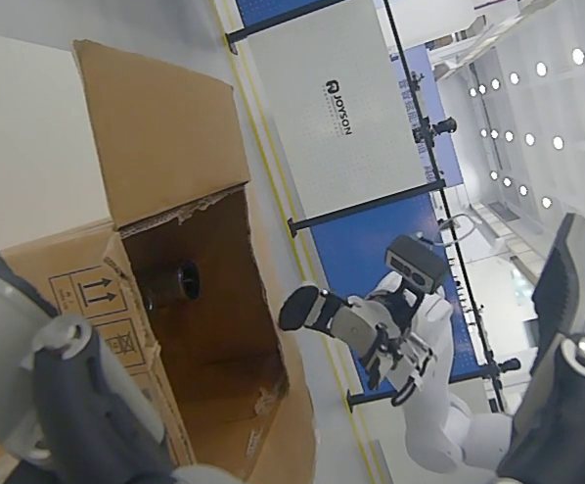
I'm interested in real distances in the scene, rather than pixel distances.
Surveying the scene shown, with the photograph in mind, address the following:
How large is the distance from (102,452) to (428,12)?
19.888 feet

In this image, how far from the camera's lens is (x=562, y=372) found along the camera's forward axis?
0.08m

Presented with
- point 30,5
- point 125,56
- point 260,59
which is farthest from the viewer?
point 260,59

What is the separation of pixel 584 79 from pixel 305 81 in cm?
464.8

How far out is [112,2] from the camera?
189.7cm

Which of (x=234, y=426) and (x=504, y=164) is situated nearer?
(x=234, y=426)

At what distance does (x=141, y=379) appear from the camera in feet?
1.06

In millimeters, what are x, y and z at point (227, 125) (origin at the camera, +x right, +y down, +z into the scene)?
(-72, -128, 520)

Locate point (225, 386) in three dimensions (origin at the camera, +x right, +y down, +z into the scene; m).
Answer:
(-0.079, 0.171, 0.583)

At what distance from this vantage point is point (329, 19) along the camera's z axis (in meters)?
2.99

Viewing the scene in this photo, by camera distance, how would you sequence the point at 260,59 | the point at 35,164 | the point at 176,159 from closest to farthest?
the point at 176,159 → the point at 35,164 → the point at 260,59

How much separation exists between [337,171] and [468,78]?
463.5cm

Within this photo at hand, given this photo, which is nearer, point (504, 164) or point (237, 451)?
point (237, 451)

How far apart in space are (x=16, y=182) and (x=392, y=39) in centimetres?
315.0

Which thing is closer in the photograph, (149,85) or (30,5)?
(149,85)

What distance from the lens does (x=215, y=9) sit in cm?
310.2

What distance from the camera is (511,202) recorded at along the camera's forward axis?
7.04 metres

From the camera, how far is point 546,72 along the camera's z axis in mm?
6304

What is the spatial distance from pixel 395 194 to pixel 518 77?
4759mm

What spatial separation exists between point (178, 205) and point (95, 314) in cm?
10.9

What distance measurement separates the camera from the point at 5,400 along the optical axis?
86 mm

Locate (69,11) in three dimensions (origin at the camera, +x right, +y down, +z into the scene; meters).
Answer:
(-0.777, -0.801, 1.619)

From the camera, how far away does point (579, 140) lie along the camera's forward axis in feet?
19.95
